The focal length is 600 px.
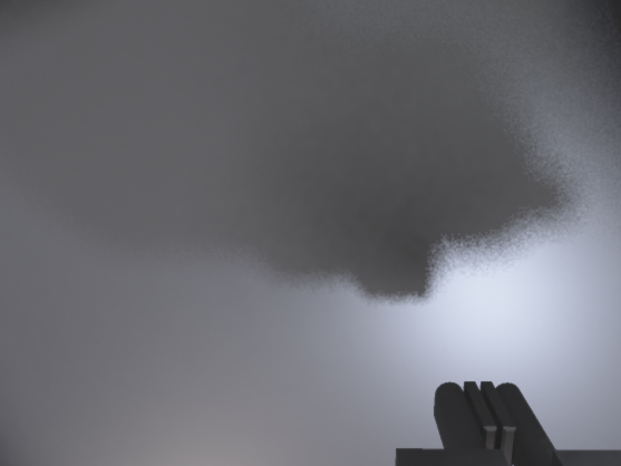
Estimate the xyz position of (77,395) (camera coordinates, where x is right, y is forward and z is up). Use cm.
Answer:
(-6.1, 15.9, -4.3)

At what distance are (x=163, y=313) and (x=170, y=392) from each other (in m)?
0.02

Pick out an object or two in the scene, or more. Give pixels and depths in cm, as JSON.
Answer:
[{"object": "tray", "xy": [320, 225], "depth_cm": 14.7}]

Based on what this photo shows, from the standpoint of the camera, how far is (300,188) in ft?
0.47

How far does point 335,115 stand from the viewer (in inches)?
5.51

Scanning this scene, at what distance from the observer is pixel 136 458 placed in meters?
0.16

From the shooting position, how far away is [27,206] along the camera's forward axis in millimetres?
147

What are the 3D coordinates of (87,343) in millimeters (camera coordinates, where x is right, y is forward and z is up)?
(-57, 155, -28)

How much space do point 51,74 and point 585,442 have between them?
16.6 centimetres

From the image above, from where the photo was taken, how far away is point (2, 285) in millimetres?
152

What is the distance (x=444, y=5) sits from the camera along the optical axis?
13.4 centimetres

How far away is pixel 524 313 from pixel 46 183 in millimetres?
123

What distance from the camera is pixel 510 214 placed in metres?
0.14

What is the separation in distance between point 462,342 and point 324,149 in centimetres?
6.2

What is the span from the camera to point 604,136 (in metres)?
0.14
